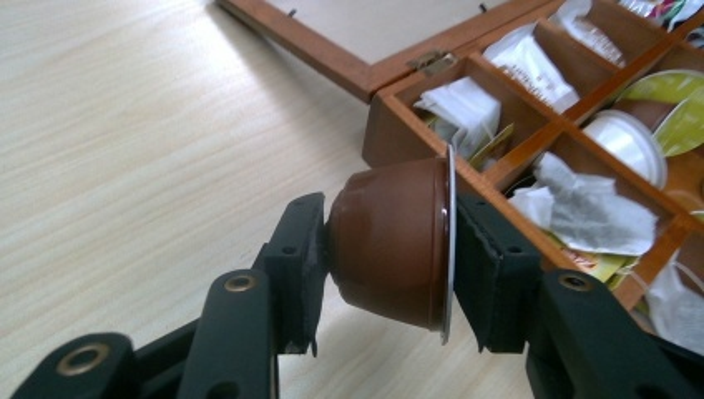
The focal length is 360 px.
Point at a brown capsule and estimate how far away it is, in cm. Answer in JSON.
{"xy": [391, 241], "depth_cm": 8.7}
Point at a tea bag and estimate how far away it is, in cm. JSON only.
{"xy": [460, 107], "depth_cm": 17.7}
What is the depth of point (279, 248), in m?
0.076
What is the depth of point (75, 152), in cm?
19.2
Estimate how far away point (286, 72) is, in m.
0.241
